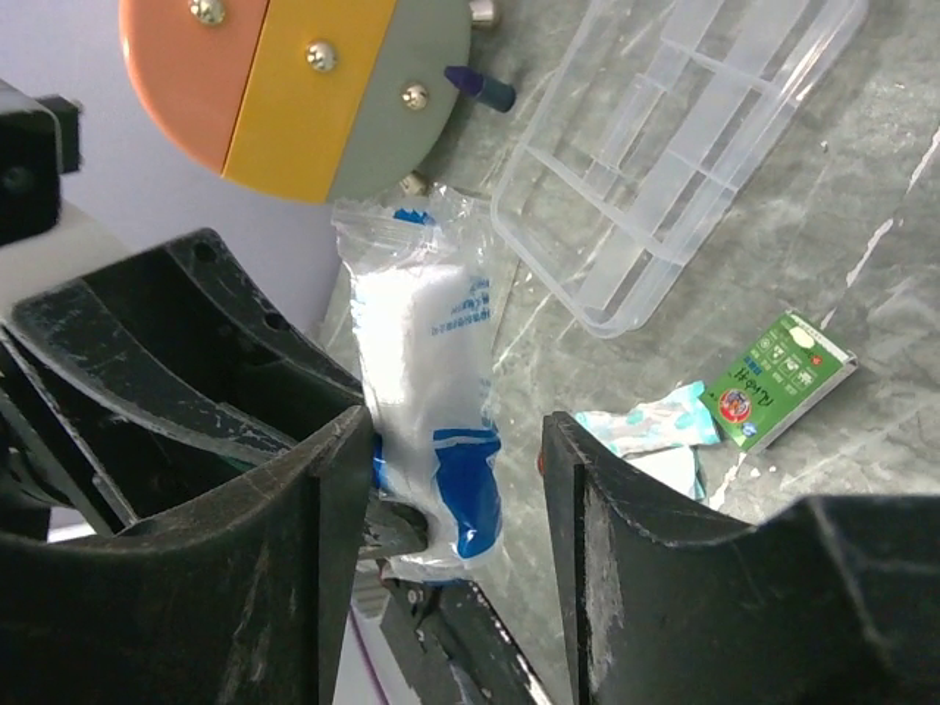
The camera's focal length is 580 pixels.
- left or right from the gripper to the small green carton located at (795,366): right
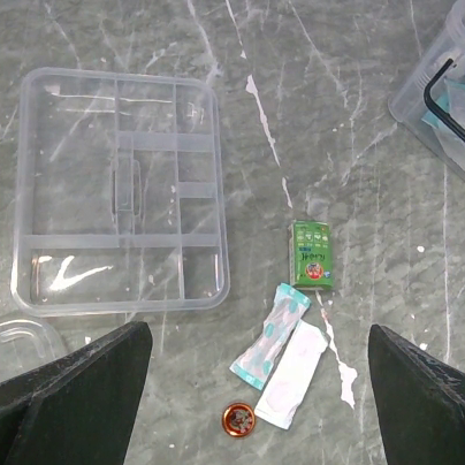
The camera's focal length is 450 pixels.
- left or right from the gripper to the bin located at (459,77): right
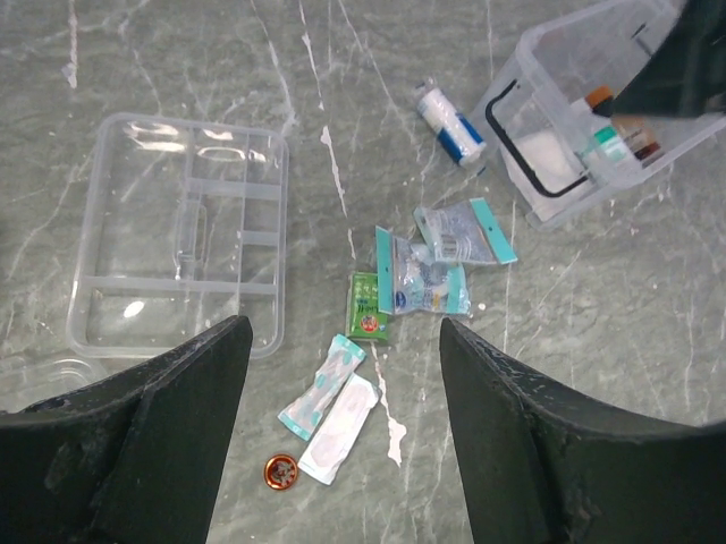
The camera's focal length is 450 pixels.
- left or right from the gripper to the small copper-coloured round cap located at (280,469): left
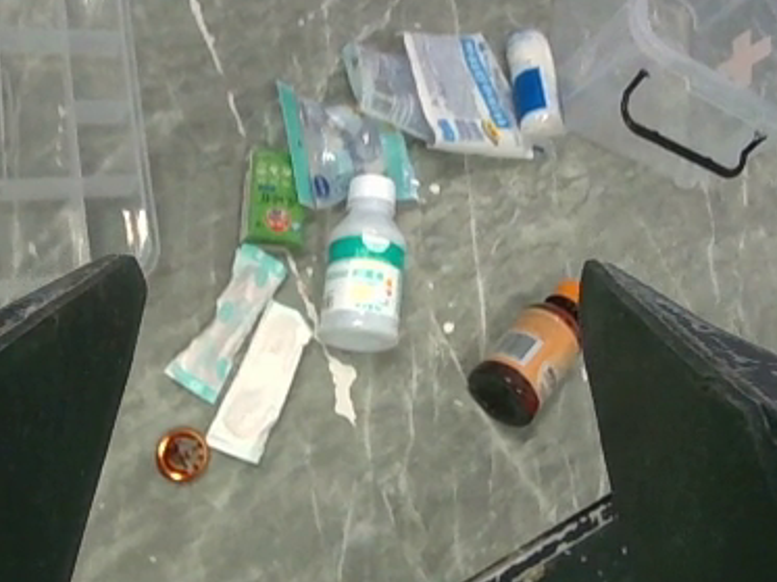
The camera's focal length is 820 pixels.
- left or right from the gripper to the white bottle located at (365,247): left
